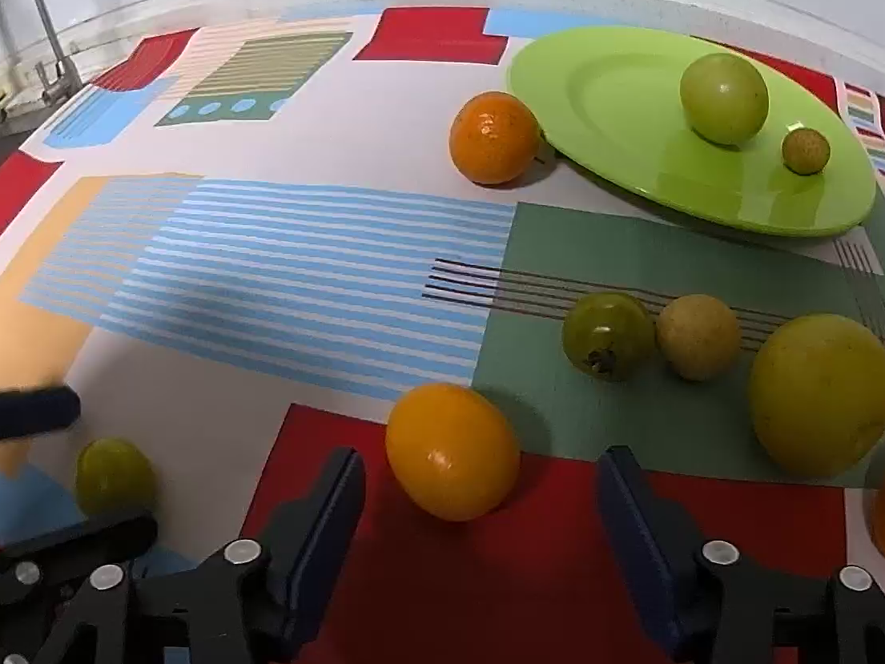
Measured horizontally, which is nearer the right border of the photo: the orange @ column 448, row 441 or the big yellow-green fruit @ column 822, row 380?

the big yellow-green fruit

Does the big yellow-green fruit @ column 822, row 380 appear somewhere other than left of the photo's centre?

yes

